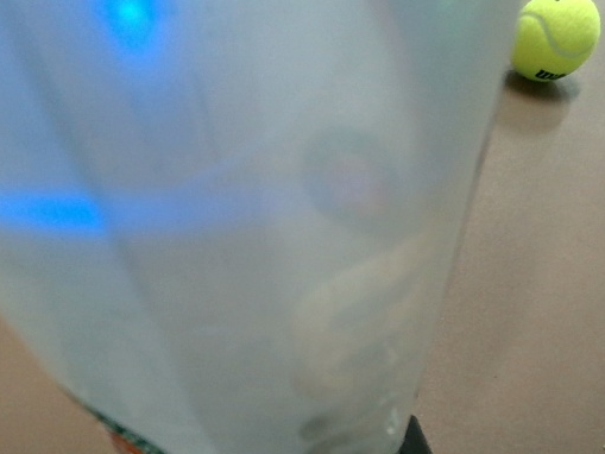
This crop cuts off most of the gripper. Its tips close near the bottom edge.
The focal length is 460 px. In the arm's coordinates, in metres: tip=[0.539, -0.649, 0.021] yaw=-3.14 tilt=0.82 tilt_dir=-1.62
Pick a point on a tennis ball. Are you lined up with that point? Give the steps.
Tennis ball: pixel (559, 23)
Where the gripper would land if lowered vertically: (287, 452)
Gap right in the image ~ 0.197 m
Gap up in the image ~ 0.314 m
Image right, in the arm's axes = (cos(yaw), sin(yaw)) = (cos(-3.14), sin(-3.14)) = (-1.000, -0.002)
Image up, in the arm's axes = (-sin(yaw), cos(yaw)) = (0.002, -1.000)
Move = gap right * image right + gap up * image up = 0.197 * (-1.000, -0.002) + 0.314 * (0.002, -1.000) = (-0.196, -0.314) m
New position = tip + move = (0.539, -0.649) + (-0.196, -0.314) = (0.343, -0.963) m
Distance to move = sqrt((-0.196)**2 + (-0.314)**2) = 0.370 m
Lined up (within 0.02 m)? 0.370 >= 0.02, so no
